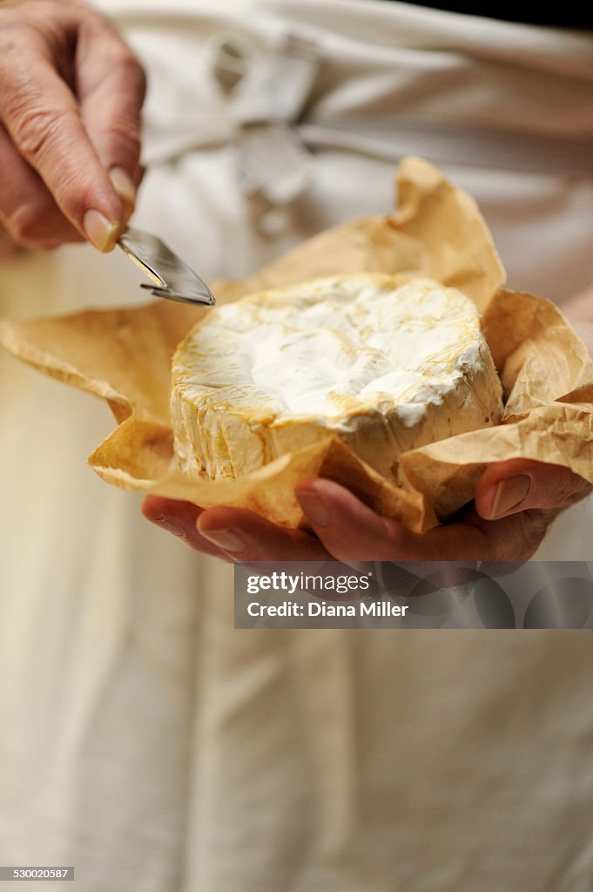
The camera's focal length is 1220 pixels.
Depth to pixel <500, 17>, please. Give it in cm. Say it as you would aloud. Fifty-three centimetres.
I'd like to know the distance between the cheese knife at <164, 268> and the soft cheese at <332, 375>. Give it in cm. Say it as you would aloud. Seven centimetres.
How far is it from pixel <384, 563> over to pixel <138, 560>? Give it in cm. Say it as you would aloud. Seventeen centimetres.
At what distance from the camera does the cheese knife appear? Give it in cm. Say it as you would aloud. Forty-three centimetres.
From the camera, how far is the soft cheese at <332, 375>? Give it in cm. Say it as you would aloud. Forty-one centimetres.
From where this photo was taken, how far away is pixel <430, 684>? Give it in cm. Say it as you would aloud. Forty-five centimetres.
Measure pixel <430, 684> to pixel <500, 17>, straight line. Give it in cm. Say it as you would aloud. Twenty-nine centimetres.
